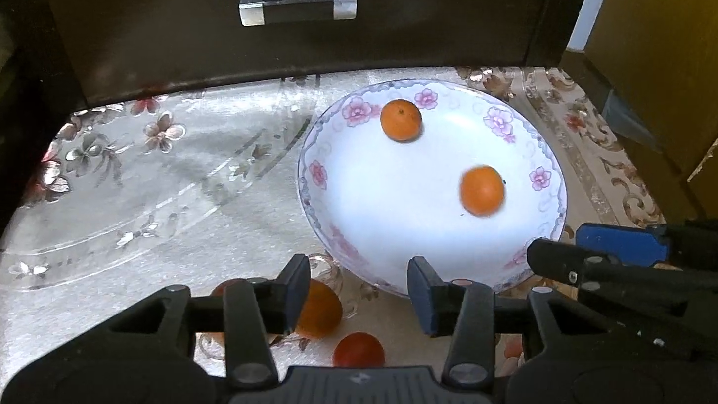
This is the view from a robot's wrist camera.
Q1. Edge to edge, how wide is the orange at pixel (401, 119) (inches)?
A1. 1.2 in

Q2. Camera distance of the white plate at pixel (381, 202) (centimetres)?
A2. 24.9 cm

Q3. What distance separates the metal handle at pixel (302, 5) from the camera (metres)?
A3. 0.254 m

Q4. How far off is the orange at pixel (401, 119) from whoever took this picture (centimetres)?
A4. 26.8 cm

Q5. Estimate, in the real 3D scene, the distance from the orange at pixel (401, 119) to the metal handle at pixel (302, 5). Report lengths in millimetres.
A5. 115 mm

